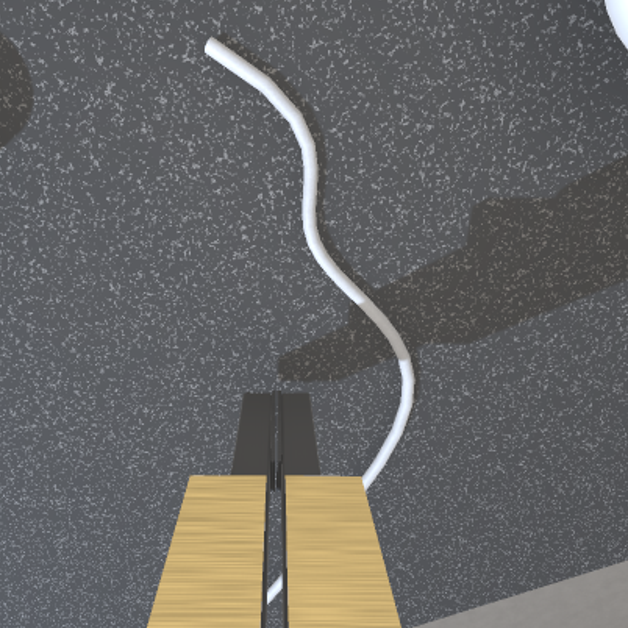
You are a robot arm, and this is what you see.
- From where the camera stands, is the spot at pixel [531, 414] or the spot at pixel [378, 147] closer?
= spot at pixel [378, 147]
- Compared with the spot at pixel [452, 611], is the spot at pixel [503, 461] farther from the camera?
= no
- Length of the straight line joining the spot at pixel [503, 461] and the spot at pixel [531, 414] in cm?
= 3.0
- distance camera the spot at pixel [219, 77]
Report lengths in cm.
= 11.0
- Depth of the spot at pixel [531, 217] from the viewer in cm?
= 14.5
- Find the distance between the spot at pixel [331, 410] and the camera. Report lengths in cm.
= 17.4
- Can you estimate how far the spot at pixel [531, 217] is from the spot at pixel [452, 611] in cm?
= 24.5
